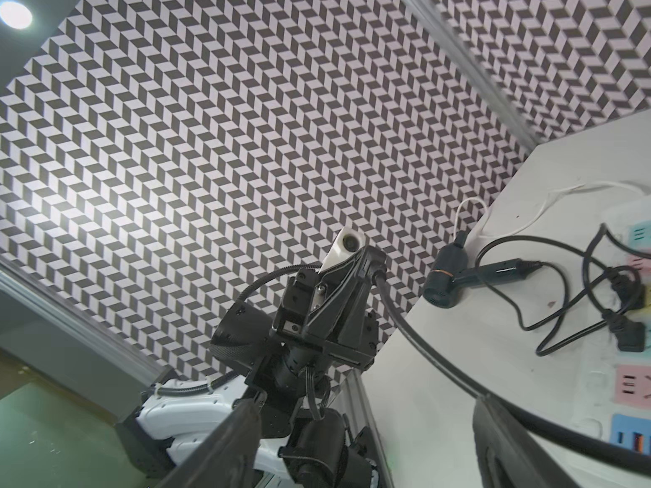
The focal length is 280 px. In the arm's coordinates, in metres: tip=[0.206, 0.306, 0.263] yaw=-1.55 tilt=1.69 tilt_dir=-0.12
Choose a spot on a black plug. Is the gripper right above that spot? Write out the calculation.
Black plug: at (627, 329)
Where the gripper would land: below the picture
Gap right in the picture ≈ 0.118 m
Gap up in the picture ≈ 0.145 m
Picture right, in the arm's axes = (cos(yaw), sin(yaw)) = (cos(-1.55), sin(-1.55)) = (0.021, -1.000)
Picture up, in the arm's axes = (-sin(yaw), cos(yaw)) = (1.000, 0.021)
Move = gap right × picture right + gap up × picture up = 0.118 × (0.021, -1.000) + 0.145 × (1.000, 0.021) = (0.147, -0.115) m
Target = tip + move = (0.206, 0.306) + (0.147, -0.115) = (0.353, 0.191) m
Distance to move = √(0.147² + (-0.115)²) = 0.187 m
Lined up (within 0.02 m)? 0.187 ≥ 0.02, so no
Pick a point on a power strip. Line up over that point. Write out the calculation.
Power strip: at (641, 406)
Where the gripper would land: below the picture
Gap right in the picture ≈ 0.077 m
Gap up in the picture ≈ 0.103 m
Picture right, in the arm's axes = (cos(yaw), sin(yaw)) = (cos(-1.55), sin(-1.55)) = (0.021, -1.000)
Picture up, in the arm's axes = (-sin(yaw), cos(yaw)) = (1.000, 0.021)
Move = gap right × picture right + gap up × picture up = 0.077 × (0.021, -1.000) + 0.103 × (1.000, 0.021) = (0.105, -0.075) m
Target = tip + move = (0.206, 0.306) + (0.105, -0.075) = (0.311, 0.231) m
Distance to move = √(0.105² + (-0.075)²) = 0.129 m
Lined up already (within 0.02 m)? 0.129 ≥ 0.02, so no
